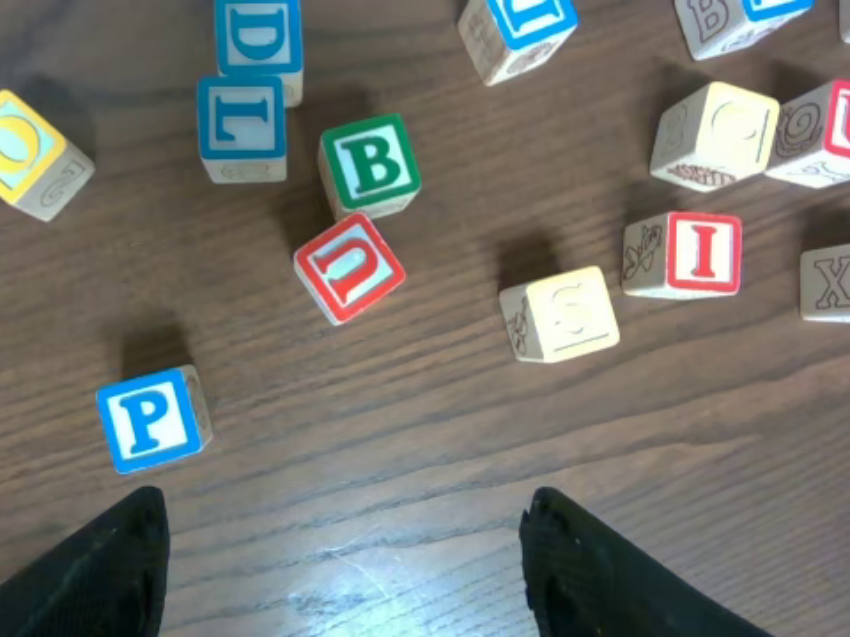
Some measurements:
1. Can I get the width of the red-edged block at (346, 264), in cm? Leave out the unit.
3.1
2. i need the depth for the red-edged block at (346, 264)
[cm] Leave out the unit.
20.3
